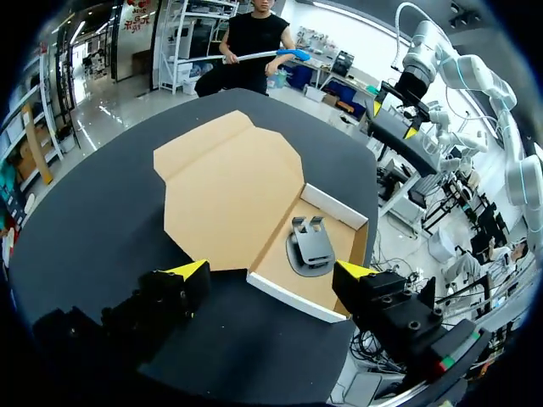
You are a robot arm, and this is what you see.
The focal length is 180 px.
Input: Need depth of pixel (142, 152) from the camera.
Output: 321 millimetres
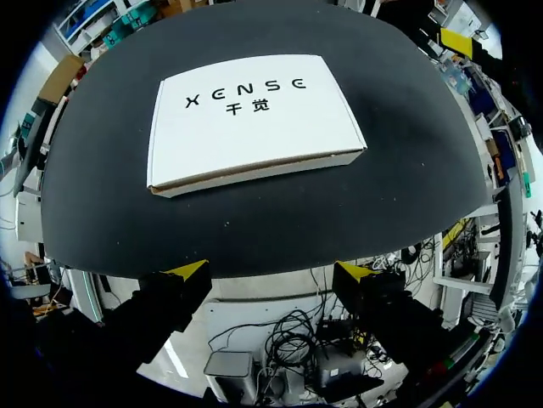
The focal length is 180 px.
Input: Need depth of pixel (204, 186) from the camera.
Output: 161 millimetres
